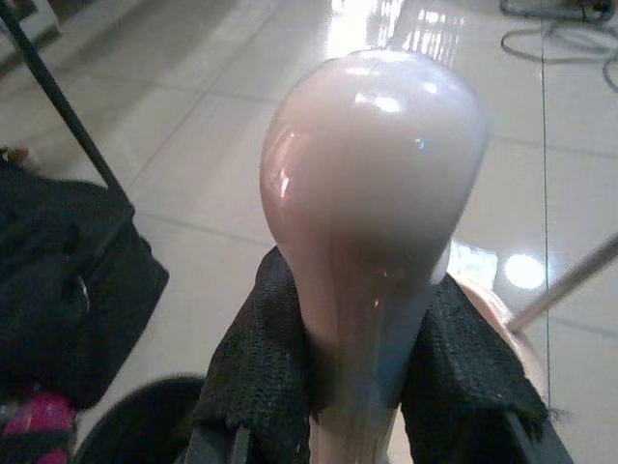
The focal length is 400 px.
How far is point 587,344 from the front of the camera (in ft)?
2.345

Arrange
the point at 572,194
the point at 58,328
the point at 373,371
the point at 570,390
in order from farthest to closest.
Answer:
the point at 572,194 → the point at 570,390 → the point at 58,328 → the point at 373,371

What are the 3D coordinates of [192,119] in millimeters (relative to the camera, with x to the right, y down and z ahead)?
(-362, -344, 1179)

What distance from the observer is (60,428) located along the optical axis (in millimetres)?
615

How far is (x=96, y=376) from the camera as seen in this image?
66.4 cm

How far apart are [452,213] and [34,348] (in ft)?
2.013

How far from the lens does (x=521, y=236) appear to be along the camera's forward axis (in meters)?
0.861

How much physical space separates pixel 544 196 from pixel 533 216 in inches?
2.80

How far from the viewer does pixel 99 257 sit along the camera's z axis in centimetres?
61.9

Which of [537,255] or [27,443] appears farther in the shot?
[537,255]

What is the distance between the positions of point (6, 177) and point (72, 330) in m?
0.410

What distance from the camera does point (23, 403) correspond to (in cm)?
55.5

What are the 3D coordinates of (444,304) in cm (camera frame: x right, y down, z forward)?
(2.3, 1.3, 7.0)

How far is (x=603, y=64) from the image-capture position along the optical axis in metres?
1.231

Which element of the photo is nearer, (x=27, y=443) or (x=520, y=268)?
(x=27, y=443)

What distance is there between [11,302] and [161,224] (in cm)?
45.1

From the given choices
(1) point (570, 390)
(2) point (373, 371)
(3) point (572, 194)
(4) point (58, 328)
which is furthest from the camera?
(3) point (572, 194)

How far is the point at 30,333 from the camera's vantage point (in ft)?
1.653

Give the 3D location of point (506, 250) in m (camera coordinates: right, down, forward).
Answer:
(0.415, 0.036, 0.842)

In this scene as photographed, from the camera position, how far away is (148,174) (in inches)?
41.22

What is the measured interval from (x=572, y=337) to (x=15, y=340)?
88.4 cm

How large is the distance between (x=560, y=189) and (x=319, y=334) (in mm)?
1055

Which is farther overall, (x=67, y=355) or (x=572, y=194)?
(x=572, y=194)
